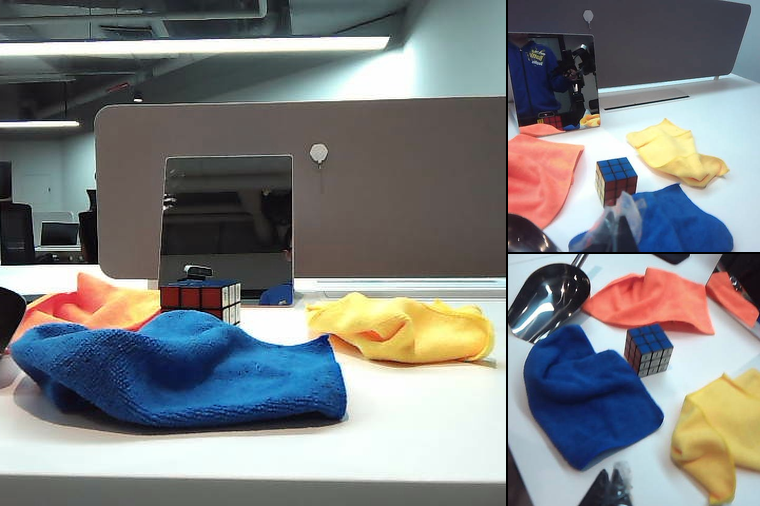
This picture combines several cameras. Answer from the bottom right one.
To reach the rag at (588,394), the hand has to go left.
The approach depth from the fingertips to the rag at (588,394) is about 9.8 inches.
